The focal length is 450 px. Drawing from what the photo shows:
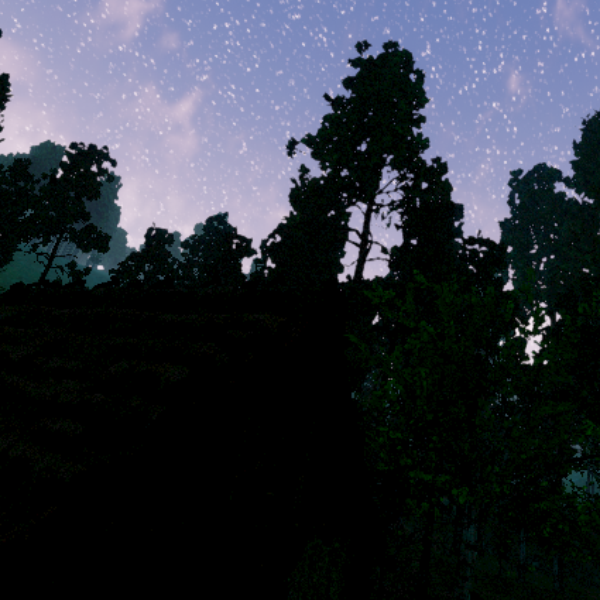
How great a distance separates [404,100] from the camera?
151 ft

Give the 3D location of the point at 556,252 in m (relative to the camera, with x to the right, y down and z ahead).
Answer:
(41.41, -7.84, 69.64)

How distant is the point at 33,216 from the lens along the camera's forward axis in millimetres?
53848

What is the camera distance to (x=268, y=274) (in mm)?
61400

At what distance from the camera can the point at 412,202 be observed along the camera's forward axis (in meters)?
51.0

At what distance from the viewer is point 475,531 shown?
430 inches

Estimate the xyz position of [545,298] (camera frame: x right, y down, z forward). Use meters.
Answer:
(38.43, -0.42, 68.62)

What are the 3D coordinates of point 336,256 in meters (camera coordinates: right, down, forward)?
(5.33, -6.39, 62.84)

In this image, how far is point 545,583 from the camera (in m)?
41.6

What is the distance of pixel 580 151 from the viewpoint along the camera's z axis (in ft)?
242

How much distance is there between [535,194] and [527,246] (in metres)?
9.98

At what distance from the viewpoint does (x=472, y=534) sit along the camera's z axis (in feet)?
35.8

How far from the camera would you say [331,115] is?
52.3 meters

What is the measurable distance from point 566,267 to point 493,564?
1784 inches
